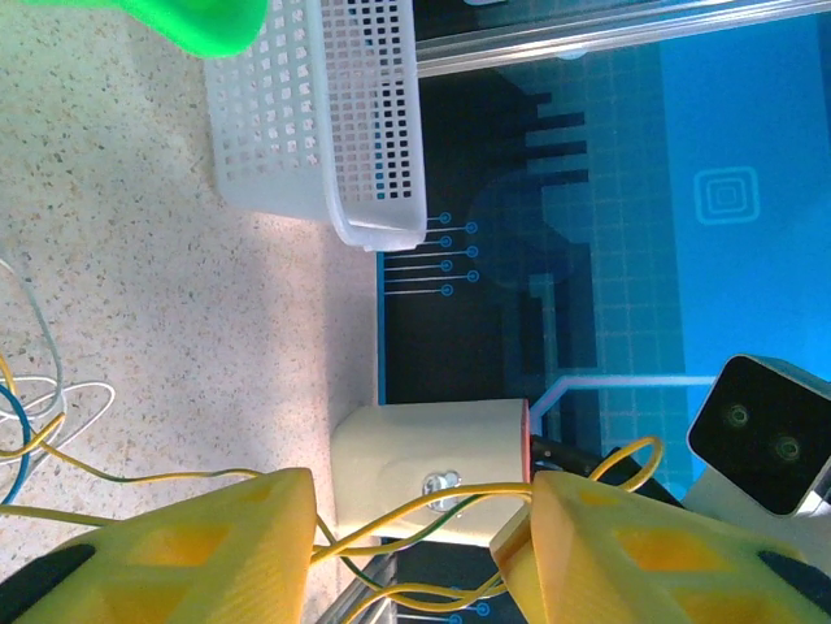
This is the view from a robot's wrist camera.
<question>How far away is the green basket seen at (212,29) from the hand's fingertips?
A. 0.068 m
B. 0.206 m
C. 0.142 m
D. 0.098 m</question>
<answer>B</answer>
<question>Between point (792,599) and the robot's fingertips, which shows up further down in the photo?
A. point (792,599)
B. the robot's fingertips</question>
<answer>A</answer>
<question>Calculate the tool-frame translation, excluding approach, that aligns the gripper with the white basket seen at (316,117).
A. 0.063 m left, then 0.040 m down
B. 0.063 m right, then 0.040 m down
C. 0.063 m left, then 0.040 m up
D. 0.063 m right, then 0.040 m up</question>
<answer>C</answer>
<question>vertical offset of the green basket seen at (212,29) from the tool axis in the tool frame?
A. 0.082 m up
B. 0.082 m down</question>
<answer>A</answer>
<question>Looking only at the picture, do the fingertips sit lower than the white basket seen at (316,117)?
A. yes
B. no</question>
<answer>A</answer>
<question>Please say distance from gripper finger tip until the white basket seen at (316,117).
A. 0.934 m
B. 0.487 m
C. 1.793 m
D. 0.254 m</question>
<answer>D</answer>
